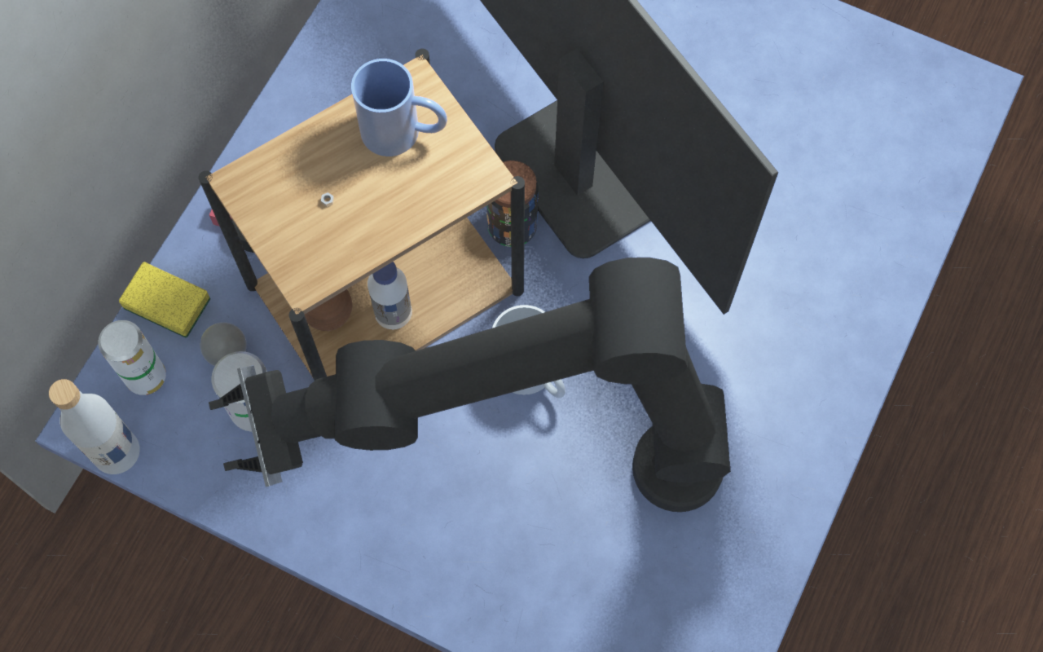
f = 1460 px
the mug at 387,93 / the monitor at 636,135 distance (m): 0.30
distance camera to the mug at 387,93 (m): 1.63
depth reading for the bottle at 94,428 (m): 1.69
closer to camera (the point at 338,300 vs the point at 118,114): point at 338,300
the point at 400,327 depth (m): 1.88
